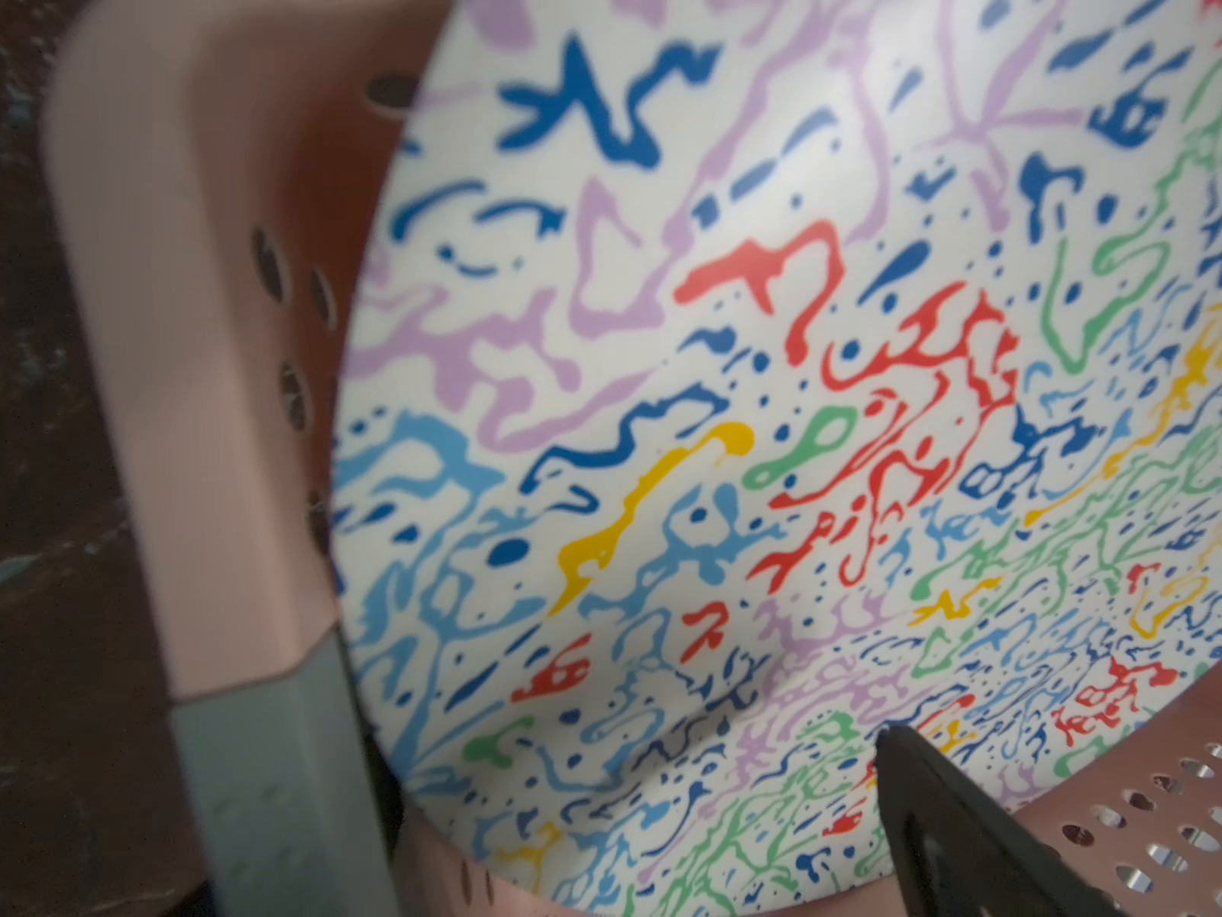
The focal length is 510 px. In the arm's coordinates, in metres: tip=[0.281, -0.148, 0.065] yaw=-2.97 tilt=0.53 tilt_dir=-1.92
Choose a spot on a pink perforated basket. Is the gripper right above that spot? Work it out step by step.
Pink perforated basket: at (1198, 832)
Going straight down, the gripper lands at: (639, 746)
Gap right in the image: about 0.184 m
Gap up in the image: about -0.061 m
Image right, in the arm's axes = (cos(yaw), sin(yaw)) = (cos(-2.97), sin(-2.97)) = (-0.985, -0.171)
Image up, in the arm's axes = (-sin(yaw), cos(yaw)) = (0.171, -0.985)
Move = gap right * image right + gap up * image up = 0.184 * (-0.985, -0.171) + (-0.061) * (0.171, -0.985) = (-0.192, 0.029) m
Target = tip + move = (0.281, -0.148) + (-0.192, 0.029) = (0.089, -0.119) m
Length of the move = sqrt((-0.192)^2 + 0.029^2) = 0.194 m
Lined up (within 0.02 m)? 0.194 >= 0.02, so no
